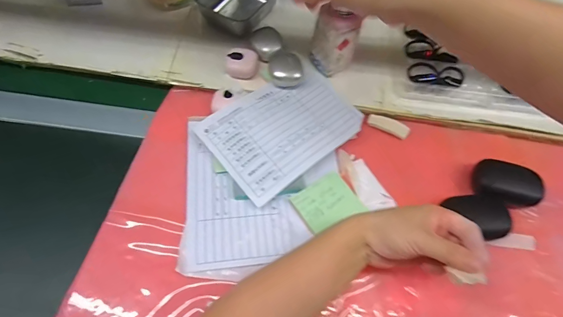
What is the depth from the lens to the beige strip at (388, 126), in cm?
48.2
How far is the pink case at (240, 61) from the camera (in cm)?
49.6
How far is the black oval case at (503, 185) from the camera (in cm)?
43.5
